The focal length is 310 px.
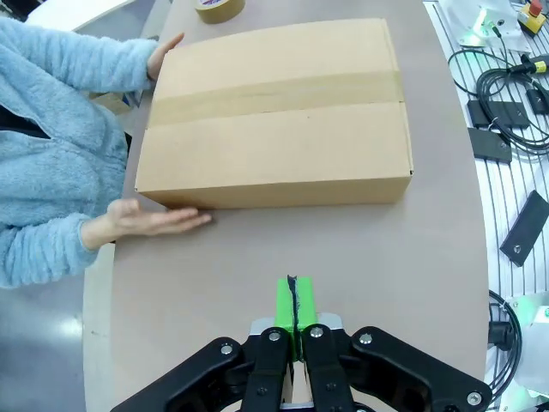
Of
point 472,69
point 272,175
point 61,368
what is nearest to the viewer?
point 272,175

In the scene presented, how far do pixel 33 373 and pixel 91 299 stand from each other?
3.209ft

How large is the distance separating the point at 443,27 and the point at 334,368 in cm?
85.9

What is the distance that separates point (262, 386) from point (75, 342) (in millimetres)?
1972

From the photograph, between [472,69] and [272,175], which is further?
[472,69]

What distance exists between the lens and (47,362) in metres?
1.508

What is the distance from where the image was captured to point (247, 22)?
566mm

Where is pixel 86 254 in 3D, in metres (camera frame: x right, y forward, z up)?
(-0.305, 0.440, -0.072)

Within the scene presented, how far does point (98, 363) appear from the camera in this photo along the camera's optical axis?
140.2cm

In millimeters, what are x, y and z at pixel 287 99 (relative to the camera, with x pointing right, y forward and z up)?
(18, 372, 138)

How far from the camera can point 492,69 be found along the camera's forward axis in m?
0.550

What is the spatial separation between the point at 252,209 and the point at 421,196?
0.245m

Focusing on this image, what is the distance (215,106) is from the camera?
396 millimetres

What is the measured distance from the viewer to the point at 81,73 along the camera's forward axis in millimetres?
477

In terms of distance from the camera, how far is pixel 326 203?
423 millimetres

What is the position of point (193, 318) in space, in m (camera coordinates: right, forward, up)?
(-0.120, 0.438, -0.163)

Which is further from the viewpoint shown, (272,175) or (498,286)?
(498,286)

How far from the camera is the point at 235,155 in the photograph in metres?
0.369

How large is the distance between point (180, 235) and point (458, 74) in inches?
26.89

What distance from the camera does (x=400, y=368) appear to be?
8.5 cm

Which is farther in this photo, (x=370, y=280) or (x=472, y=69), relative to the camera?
(x=472, y=69)

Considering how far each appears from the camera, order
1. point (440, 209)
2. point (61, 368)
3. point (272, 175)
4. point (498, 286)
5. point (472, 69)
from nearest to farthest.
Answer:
point (272, 175), point (440, 209), point (498, 286), point (472, 69), point (61, 368)

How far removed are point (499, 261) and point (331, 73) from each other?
0.458 metres
